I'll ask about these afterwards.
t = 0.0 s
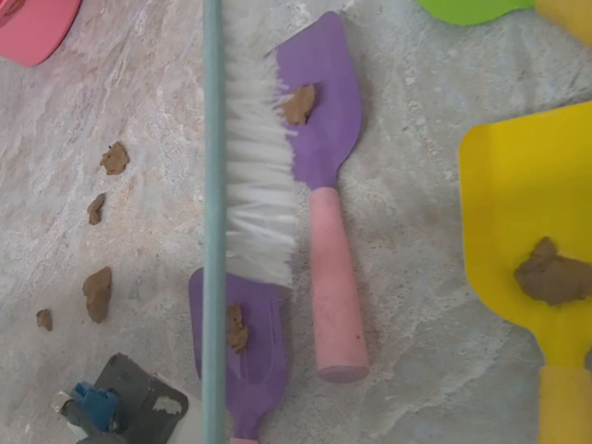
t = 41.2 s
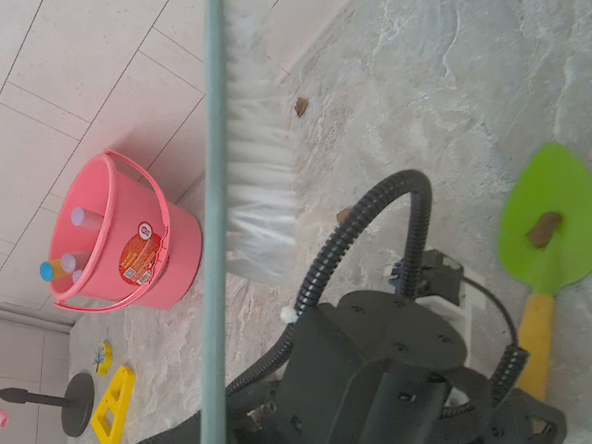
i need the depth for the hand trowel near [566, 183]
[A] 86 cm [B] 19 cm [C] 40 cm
C
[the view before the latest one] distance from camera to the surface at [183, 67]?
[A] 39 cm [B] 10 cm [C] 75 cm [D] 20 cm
A
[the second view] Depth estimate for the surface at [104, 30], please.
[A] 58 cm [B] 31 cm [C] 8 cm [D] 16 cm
A
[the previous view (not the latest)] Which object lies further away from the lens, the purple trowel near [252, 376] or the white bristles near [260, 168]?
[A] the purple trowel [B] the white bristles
A
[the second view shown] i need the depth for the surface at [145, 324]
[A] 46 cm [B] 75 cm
B
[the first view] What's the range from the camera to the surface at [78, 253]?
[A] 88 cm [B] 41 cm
B
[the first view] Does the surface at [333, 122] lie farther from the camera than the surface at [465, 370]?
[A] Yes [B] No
A
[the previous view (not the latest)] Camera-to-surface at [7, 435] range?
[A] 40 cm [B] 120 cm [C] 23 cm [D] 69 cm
A
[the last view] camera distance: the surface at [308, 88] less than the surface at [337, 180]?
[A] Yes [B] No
B
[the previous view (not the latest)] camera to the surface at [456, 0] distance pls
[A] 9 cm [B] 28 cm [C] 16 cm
B
